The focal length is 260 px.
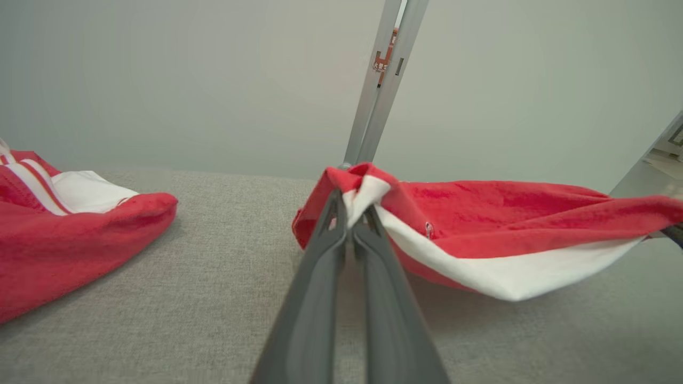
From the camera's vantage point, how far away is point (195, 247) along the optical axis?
203 mm

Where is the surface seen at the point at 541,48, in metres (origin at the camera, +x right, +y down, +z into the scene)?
(0.446, -0.299, 0.562)

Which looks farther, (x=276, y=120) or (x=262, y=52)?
(x=276, y=120)

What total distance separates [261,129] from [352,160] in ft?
0.739

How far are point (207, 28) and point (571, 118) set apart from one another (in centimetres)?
89.8

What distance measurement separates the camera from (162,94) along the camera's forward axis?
19.34 inches

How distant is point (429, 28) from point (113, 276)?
0.593m

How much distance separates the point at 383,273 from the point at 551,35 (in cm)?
74.4

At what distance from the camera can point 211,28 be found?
44.4 cm

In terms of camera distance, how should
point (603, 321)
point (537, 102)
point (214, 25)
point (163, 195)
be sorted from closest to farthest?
1. point (163, 195)
2. point (603, 321)
3. point (214, 25)
4. point (537, 102)

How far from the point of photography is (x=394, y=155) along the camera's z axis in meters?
0.663

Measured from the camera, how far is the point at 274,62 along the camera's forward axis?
493 mm

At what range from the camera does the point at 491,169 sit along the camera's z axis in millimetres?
745

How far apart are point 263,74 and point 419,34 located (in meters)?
0.316

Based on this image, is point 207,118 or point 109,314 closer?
point 109,314

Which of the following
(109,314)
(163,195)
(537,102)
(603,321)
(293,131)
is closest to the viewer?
(109,314)

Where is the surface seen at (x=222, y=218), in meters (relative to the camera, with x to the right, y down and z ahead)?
(-0.107, 0.032, 0.235)

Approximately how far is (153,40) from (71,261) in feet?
1.465

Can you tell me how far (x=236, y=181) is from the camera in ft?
0.984

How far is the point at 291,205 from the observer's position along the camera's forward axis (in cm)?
27.7

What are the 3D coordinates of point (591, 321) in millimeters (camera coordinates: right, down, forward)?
(232, 129, 228)

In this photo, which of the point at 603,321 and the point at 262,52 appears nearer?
the point at 603,321

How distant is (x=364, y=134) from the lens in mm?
617
